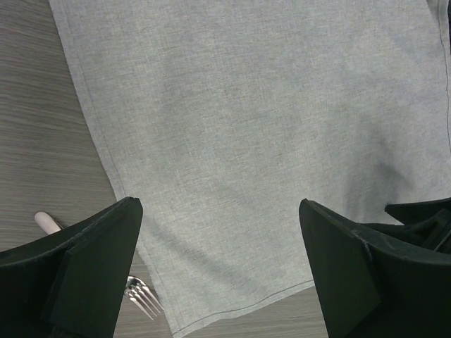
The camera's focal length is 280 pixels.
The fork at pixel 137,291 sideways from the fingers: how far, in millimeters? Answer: Close to 97 millimeters left.
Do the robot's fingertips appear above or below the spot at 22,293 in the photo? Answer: The robot's fingertips appear above the spot at 22,293 in the photo.
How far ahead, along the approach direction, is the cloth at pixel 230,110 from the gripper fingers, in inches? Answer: Approx. 6.8 inches.
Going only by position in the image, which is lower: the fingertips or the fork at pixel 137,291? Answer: In the image, the fork at pixel 137,291 appears lower than the fingertips.
